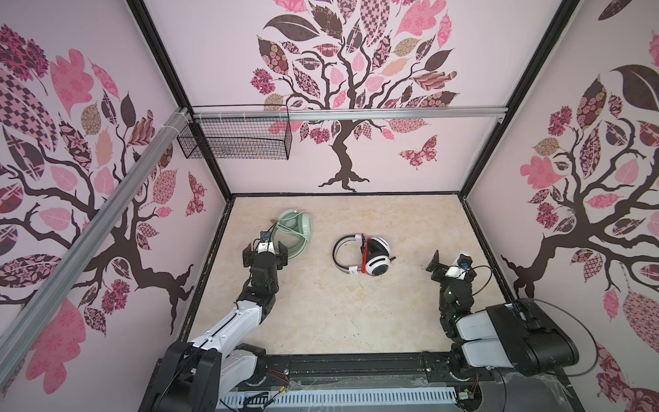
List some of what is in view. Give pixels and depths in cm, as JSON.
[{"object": "white black over-ear headphones", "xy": [377, 258], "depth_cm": 89.9}, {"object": "red headphone cable", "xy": [365, 247], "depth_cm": 95.2}, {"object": "black wire basket", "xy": [262, 132], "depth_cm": 95.9}]
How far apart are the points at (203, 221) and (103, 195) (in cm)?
45.3
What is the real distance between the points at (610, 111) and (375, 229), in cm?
76.7
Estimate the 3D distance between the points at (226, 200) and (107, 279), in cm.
67.5
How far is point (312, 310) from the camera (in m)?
0.880
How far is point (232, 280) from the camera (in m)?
0.951
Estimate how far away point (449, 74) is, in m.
0.853
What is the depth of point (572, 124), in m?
0.712
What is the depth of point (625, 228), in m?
0.586
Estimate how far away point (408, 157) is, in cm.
114.3
